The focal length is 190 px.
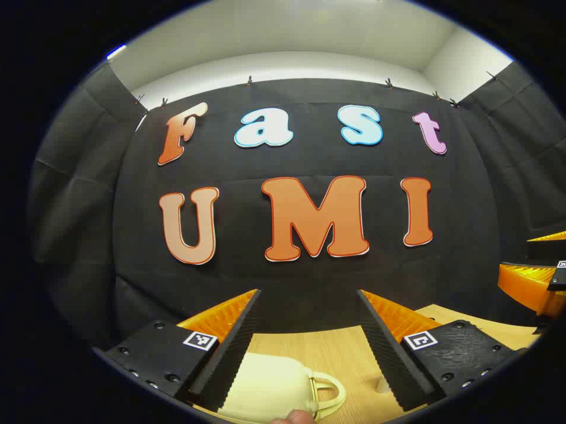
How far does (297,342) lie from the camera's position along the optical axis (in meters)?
0.572

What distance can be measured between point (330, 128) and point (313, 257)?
57.2 cm

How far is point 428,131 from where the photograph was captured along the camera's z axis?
62.8 centimetres

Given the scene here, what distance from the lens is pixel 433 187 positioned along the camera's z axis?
61.9 cm

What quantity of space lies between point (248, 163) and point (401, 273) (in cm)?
77.9

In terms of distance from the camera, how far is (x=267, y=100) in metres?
0.705

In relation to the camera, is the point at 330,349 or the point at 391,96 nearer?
the point at 330,349

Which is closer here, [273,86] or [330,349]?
[330,349]

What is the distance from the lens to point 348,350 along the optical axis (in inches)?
18.12

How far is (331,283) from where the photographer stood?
25.10 inches

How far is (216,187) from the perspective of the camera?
68.1cm

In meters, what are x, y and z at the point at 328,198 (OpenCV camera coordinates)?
(0.157, -0.054, 0.647)

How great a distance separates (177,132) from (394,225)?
1063 millimetres

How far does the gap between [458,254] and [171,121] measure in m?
1.619

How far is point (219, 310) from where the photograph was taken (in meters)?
0.102

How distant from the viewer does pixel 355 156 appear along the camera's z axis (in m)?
0.653

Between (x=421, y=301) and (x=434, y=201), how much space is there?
1.743ft

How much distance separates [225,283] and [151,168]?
0.689 metres

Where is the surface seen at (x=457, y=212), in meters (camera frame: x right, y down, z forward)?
(0.811, -0.003, 0.601)

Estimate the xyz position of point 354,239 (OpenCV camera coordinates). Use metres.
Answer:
(0.252, 0.113, 0.626)
